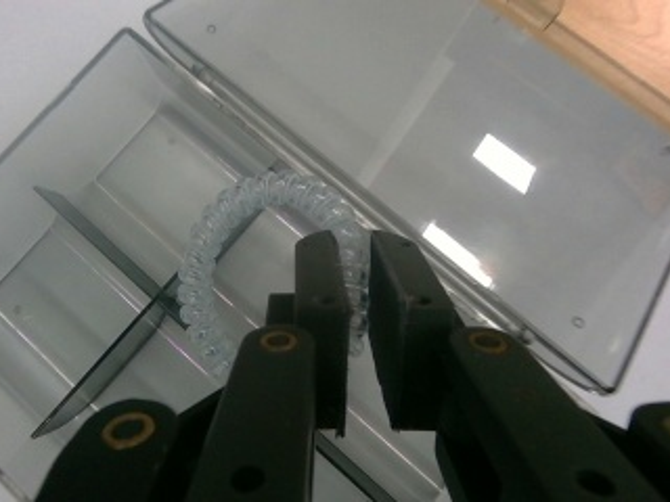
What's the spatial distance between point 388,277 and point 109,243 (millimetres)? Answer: 127 mm
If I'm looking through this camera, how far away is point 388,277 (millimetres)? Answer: 86 mm
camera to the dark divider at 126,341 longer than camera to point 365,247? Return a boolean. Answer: True
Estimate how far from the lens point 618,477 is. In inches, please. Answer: 1.9 in
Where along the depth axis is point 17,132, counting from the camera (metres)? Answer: 0.179 m
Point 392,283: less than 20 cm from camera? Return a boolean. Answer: True
